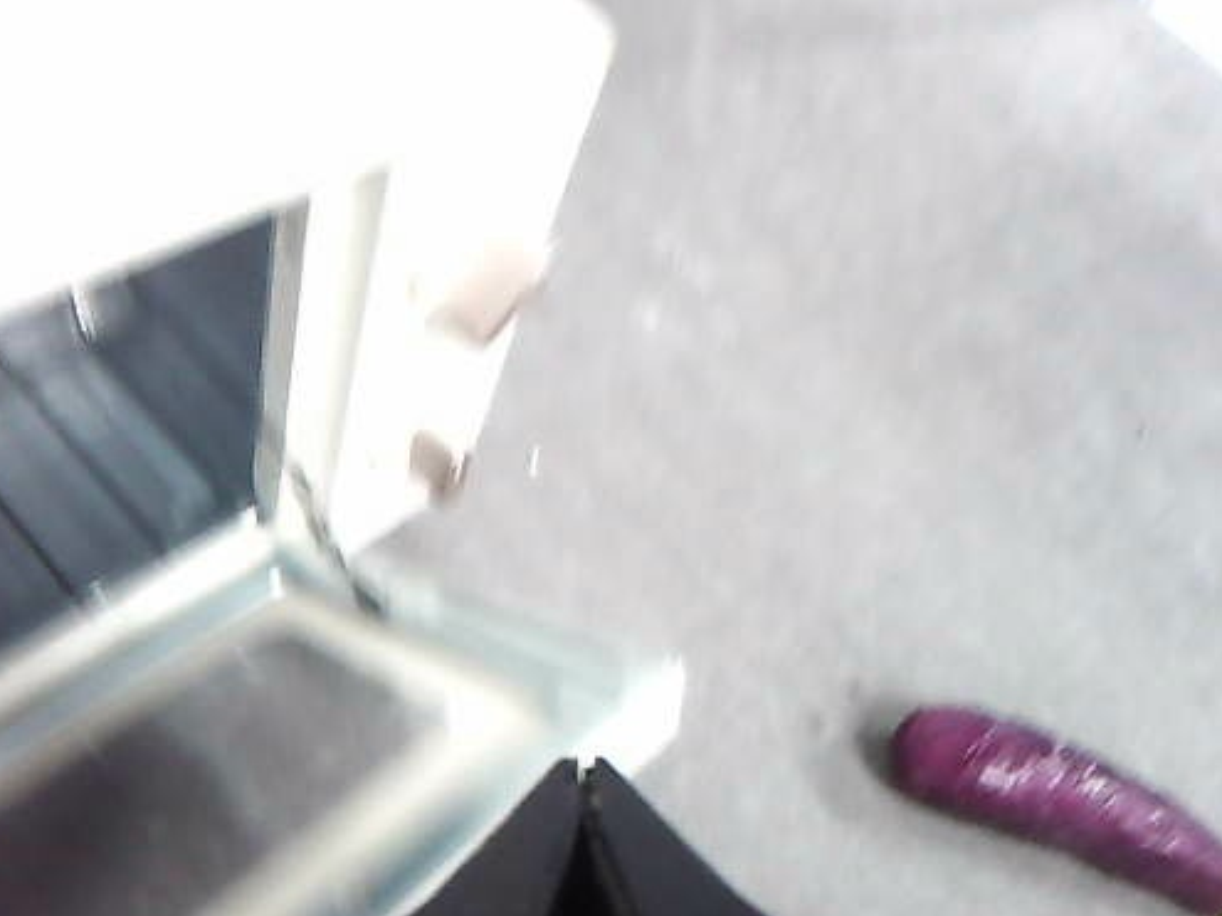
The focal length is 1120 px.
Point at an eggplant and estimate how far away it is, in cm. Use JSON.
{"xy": [983, 766], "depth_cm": 41.1}
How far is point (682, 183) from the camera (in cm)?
56.8
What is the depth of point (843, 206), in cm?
59.6
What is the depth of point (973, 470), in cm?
52.6
